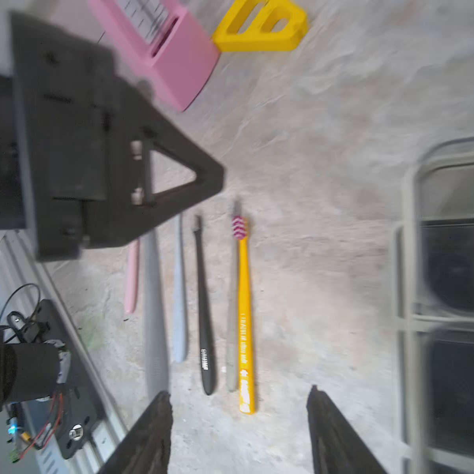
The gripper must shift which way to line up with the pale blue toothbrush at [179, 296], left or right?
Left
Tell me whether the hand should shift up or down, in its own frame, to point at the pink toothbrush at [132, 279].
Down
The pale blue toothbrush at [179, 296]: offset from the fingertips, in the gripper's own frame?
7.3 cm to the left; 9.5 cm down; 19.4 cm forward
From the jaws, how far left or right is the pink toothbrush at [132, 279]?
14.2 cm to the left
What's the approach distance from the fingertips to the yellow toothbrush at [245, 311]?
15.0 cm
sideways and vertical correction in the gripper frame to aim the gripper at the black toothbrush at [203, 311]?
4.1 cm to the left; 9.5 cm down
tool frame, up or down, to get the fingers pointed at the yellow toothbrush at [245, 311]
Down
